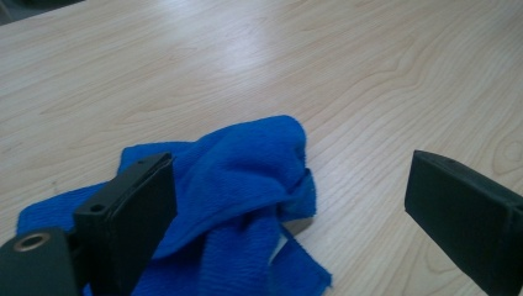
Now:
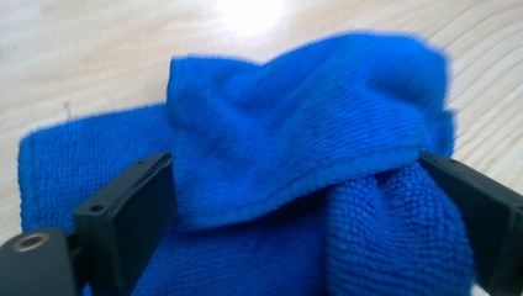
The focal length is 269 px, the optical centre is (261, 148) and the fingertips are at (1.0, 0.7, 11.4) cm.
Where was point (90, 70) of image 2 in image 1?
[73, 155]
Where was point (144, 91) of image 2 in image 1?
[110, 167]
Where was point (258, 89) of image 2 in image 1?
[177, 165]
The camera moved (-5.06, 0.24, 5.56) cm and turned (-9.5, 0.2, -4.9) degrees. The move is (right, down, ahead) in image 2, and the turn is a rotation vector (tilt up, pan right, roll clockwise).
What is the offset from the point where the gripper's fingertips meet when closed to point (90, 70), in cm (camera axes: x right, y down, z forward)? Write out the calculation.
In image 1: (73, 155)
Lens distortion: small
With the camera's turn undone = (73, 155) rotated by (9.5, -0.2, 4.9) degrees = (71, 94)
Parallax in y = 94 - 70 = 24 px
Pixels from centre = 94 - 148 = -54 px
Depth = (focal length × move down - pixels from centre × move ahead) / parallax = (269 × 0.24 - (-54) × 5.56) / 24 = (64.56 - (-300.24)) / 24 = 364.8 / 24 = 15.2 cm
Right of the camera = (x - centre x) × depth / focal length = (90 - 261) × 15.2 / 269 = -9.7 cm
Down from the camera = (y - centre y) × depth / focal length = (70 - 148) × 15.2 / 269 = -4.4 cm
Offset = (right, down, depth) - fingertips = (-9.7, -4.4, 15.2) - (1.0, 0.7, 11.4) = (-10.7, -5.1, 3.8) cm
If I closed now, would that point be between the fingertips? no
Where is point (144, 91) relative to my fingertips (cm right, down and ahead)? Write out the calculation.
In image 1: (110, 167)
Lens distortion: small
With the camera's turn undone = (110, 167) rotated by (9.5, -0.2, 4.9) degrees = (109, 109)
Parallax in x = 109 - 144 = -35 px
Pixels from centre = 109 - 261 = -152 px
Depth = (focal length × move right - pixels from centre × move ahead) / parallax = (269 × (-5.06) - (-152) × 5.56) / (-35) = (-1361.14 - (-845.12)) / (-35) = -516.02 / (-35) = 14.7 cm
Right of the camera = (x - centre x) × depth / focal length = (144 - 261) × 14.7 / 269 = -6.4 cm
Down from the camera = (y - centre y) × depth / focal length = (91 - 148) × 14.7 / 269 = -3.1 cm
Offset = (right, down, depth) - fingertips = (-6.4, -3.1, 14.7) - (1.0, 0.7, 11.4) = (-7.4, -3.8, 3.3) cm
If I closed now, would that point be between the fingertips? no
